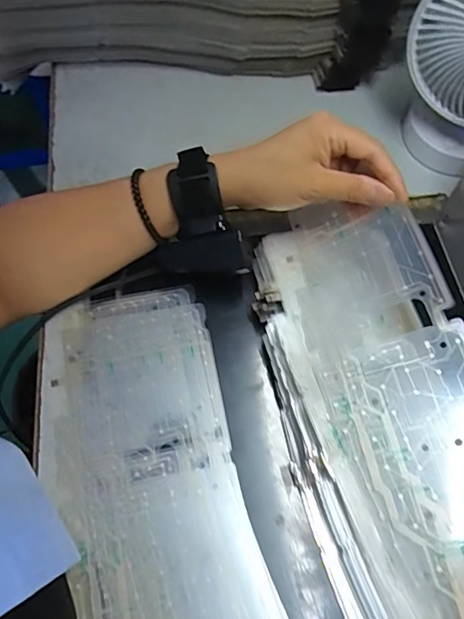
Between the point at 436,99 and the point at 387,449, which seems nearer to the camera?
the point at 387,449

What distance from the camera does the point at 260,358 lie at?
0.375 m

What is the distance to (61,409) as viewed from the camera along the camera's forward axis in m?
0.355

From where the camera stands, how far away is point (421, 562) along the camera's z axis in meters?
0.281

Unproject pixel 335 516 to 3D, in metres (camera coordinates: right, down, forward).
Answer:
(0.067, 0.134, 0.306)

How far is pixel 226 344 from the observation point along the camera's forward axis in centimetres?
38.7

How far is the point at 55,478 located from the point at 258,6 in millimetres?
454

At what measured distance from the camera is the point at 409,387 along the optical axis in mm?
316

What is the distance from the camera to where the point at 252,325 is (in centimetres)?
38.7

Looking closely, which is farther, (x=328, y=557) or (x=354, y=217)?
(x=354, y=217)

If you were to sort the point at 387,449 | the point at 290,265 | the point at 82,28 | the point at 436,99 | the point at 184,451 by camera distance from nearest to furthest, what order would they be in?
the point at 387,449, the point at 184,451, the point at 290,265, the point at 436,99, the point at 82,28

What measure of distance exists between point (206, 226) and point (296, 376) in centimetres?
13.5

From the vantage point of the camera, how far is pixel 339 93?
21.00 inches

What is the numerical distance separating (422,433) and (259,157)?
217 mm

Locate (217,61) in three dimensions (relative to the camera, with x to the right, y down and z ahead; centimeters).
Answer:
(-1.5, -26.5, 51.8)

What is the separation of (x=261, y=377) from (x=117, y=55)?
1.257ft

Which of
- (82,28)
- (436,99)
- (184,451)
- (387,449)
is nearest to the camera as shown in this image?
(387,449)

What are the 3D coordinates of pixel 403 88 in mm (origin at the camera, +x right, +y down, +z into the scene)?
(187, -240, 527)

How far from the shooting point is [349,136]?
13.30 inches

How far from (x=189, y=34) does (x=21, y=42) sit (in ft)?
0.554

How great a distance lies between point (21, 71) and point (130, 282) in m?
0.305

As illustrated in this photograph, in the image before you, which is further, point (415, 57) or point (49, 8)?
point (49, 8)

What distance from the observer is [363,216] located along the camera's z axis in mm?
367
